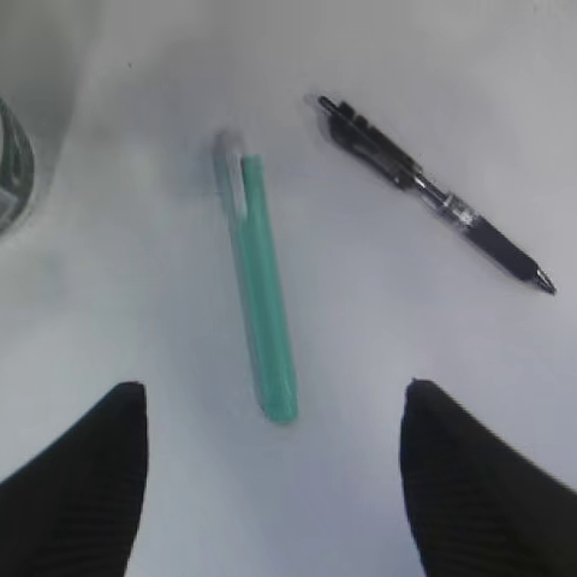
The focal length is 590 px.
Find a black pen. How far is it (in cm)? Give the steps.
Location: (427, 198)
Endpoints: (317, 103), (550, 293)
Apparent size = √((550 - 317)² + (293 - 103)²) = 301 px
Real size ≈ 14.7 cm
Depth = focal length × real size / apparent size = 590 × 14.7 / 301 = 28.8 cm
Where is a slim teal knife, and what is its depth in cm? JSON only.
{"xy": [262, 290], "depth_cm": 25.6}
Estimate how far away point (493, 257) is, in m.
0.29
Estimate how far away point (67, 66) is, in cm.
24.9
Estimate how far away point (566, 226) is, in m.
0.30
